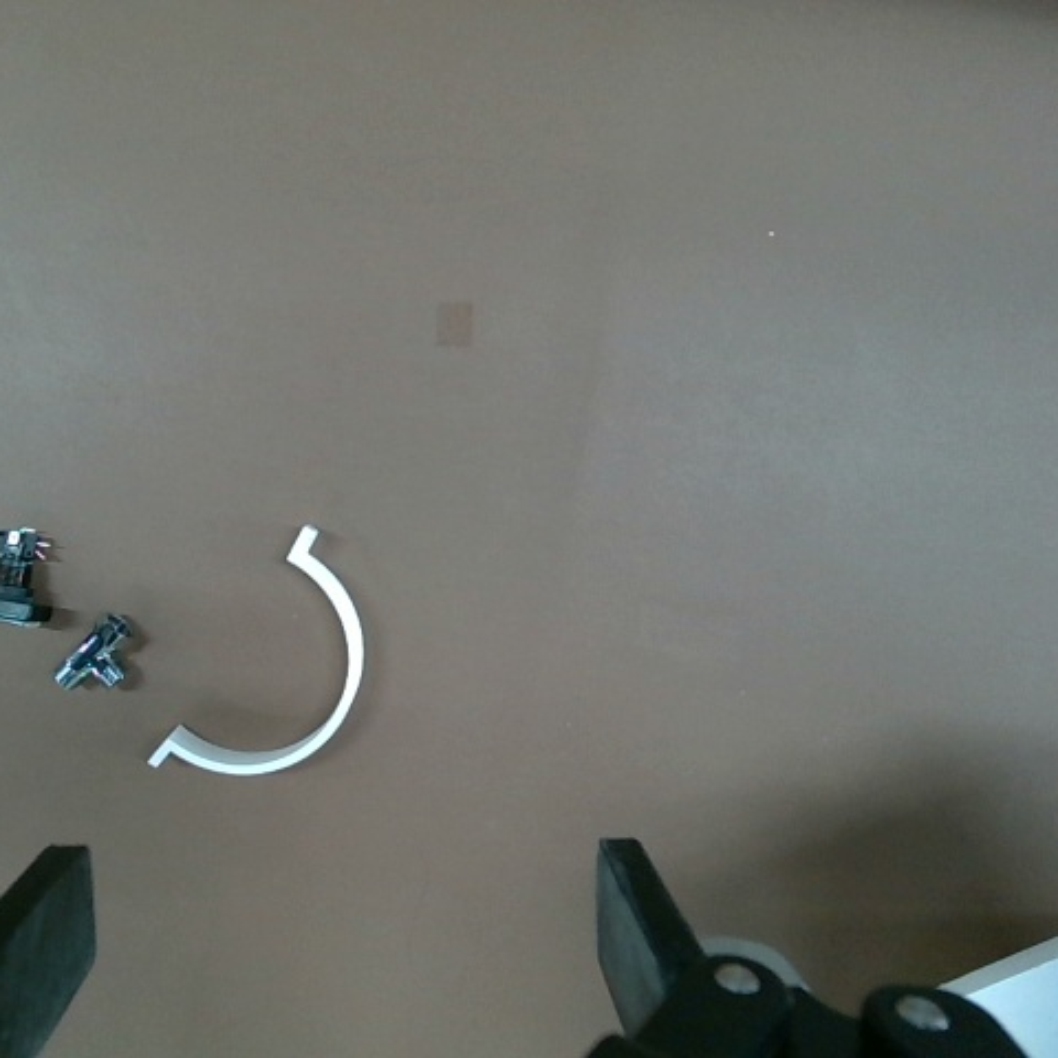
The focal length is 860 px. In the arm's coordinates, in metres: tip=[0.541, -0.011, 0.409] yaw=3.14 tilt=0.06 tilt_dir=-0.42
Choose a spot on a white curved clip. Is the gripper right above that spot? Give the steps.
White curved clip: pixel (184, 743)
Going straight down, the gripper lands at: (424, 591)
Offset right in the picture ≈ -0.167 m
Offset up in the picture ≈ -0.102 m
Picture right, in the arm's axes = (cos(yaw), sin(yaw)) = (cos(3.14), sin(3.14)) = (-1.000, 0.002)
Picture up, in the arm's axes = (-sin(yaw), cos(yaw)) = (-0.002, -1.000)
Move = offset right × picture right + offset up × picture up = -0.167 × (-1.000, 0.002) + (-0.102) × (-0.002, -1.000) = (0.167, 0.102) m
Target = tip + move = (0.541, -0.011) + (0.167, 0.102) = (0.708, 0.091) m
Length of the move = √(0.167² + 0.102²) = 0.196 m
Lined up (within 0.02 m)? 0.196 ≥ 0.02, so no
